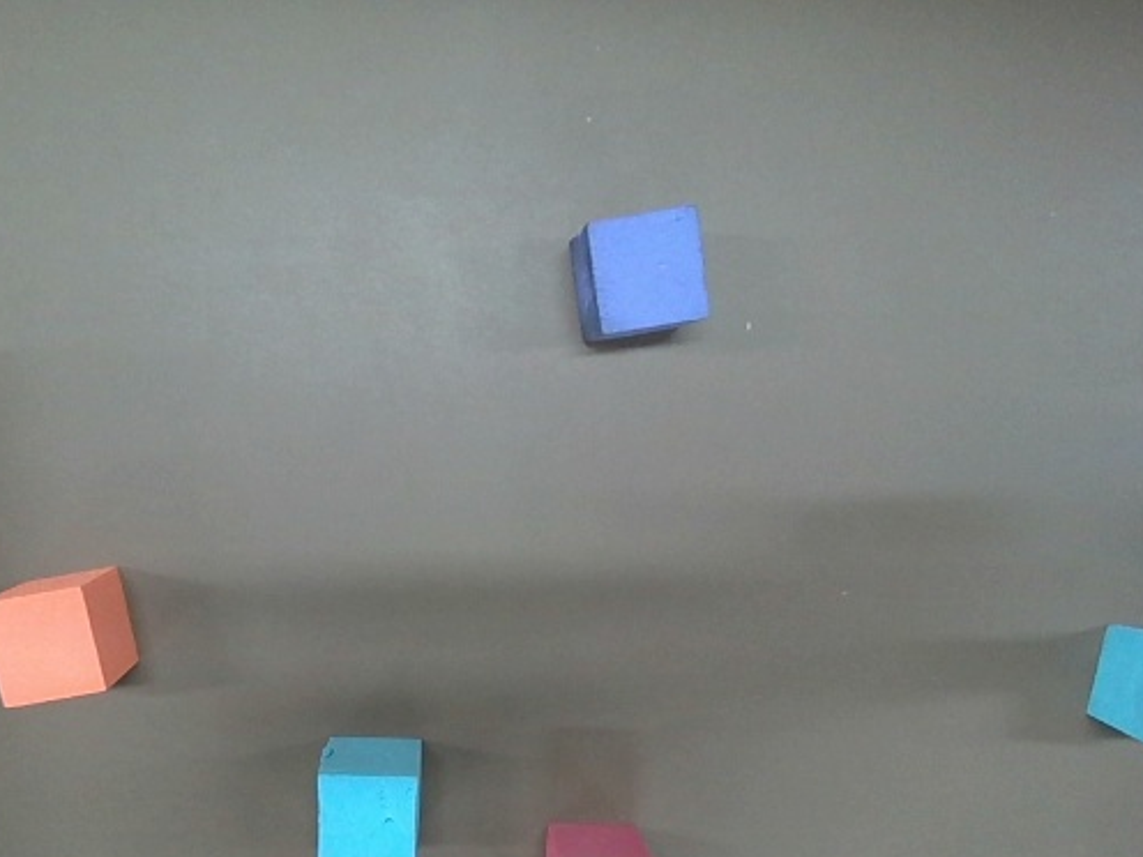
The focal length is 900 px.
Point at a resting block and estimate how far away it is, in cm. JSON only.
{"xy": [369, 779], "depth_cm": 51.2}
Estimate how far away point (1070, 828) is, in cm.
59.8
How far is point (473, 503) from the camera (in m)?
0.547
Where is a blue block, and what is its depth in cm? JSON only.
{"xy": [637, 263], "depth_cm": 46.9}
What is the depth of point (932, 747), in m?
0.585
